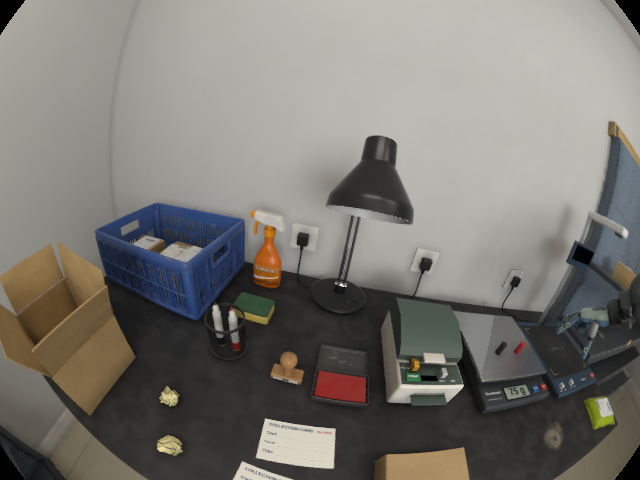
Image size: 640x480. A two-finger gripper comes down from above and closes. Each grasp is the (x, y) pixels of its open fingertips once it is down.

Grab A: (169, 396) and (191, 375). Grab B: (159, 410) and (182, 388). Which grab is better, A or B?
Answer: B

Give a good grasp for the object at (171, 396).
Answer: [[159, 406], [182, 392]]

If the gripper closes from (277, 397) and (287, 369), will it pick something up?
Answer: No

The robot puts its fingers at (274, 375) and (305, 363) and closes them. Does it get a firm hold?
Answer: Yes

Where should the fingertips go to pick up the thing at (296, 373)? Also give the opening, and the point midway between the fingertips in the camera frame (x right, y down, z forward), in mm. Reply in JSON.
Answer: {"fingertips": [[275, 361], [301, 367]], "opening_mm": 50, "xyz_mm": [-60, 234, 382]}

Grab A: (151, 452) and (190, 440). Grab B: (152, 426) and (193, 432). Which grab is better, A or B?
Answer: A

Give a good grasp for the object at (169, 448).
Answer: [[162, 459], [180, 435]]

